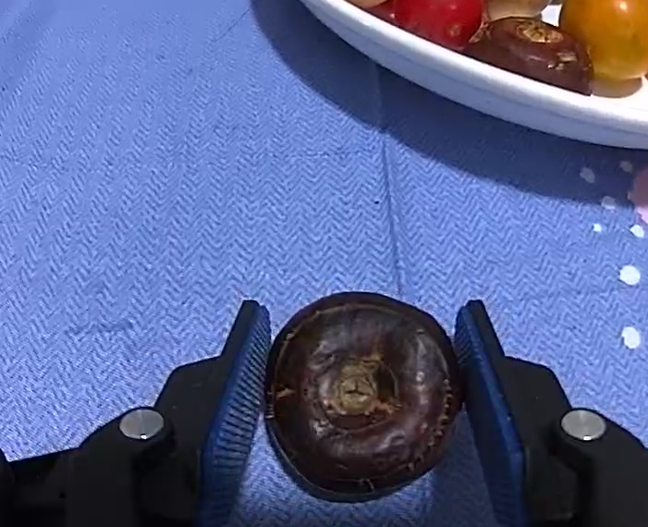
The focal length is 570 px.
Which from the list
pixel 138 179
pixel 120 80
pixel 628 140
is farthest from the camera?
pixel 120 80

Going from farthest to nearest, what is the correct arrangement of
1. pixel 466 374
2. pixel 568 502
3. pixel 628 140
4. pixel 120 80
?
pixel 120 80
pixel 628 140
pixel 466 374
pixel 568 502

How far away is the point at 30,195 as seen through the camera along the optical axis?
0.522 ft

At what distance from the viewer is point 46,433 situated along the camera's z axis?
0.12 metres

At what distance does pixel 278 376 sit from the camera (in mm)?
114

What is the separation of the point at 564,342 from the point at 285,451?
0.08m

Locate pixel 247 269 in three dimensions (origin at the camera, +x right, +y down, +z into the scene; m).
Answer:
(-0.020, 0.002, 0.147)

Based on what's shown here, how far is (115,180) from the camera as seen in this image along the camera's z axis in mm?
163

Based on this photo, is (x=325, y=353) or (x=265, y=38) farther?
(x=265, y=38)

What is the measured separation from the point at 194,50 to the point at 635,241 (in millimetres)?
167

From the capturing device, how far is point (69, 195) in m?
0.16

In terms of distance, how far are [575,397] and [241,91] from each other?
0.14 metres

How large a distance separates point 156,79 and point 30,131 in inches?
1.94

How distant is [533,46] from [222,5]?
0.436ft

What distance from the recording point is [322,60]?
0.638ft

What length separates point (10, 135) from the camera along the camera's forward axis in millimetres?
173

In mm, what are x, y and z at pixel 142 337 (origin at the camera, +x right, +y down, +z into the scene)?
(-45, 19, 136)

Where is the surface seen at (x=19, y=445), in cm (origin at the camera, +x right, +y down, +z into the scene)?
(-7.3, 4.6, 11.8)

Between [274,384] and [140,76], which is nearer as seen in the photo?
[274,384]

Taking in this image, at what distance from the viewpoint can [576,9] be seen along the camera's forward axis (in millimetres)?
160

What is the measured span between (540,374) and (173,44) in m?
0.18

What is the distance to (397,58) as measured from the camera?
153 millimetres
